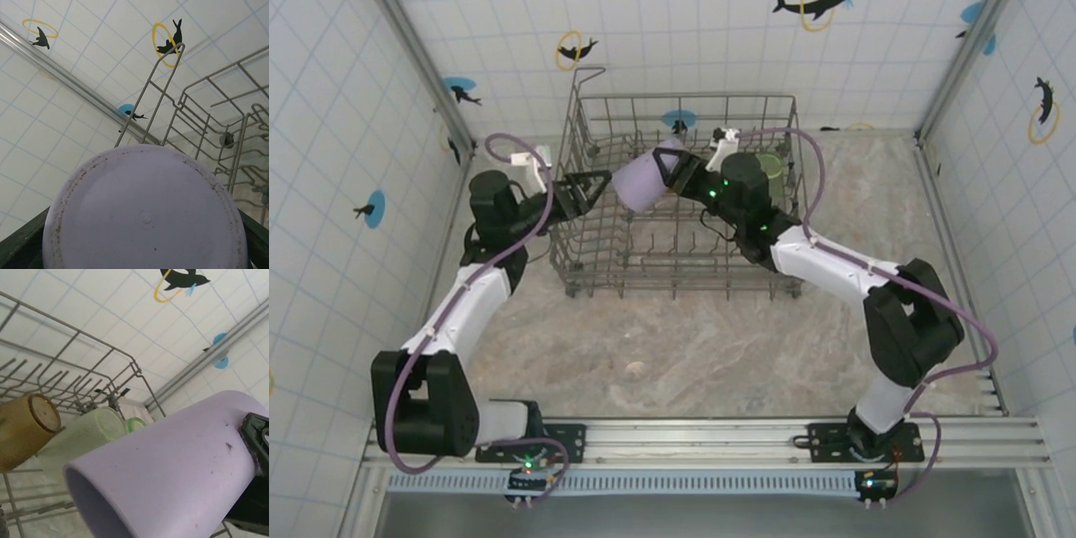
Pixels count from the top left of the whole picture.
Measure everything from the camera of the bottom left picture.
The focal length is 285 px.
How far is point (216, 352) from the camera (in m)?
0.86
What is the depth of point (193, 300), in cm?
65.4
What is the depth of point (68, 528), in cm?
42.2
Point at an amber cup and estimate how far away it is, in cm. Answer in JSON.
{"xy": [13, 432], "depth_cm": 29.1}
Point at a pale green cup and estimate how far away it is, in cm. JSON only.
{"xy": [85, 436], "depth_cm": 36.3}
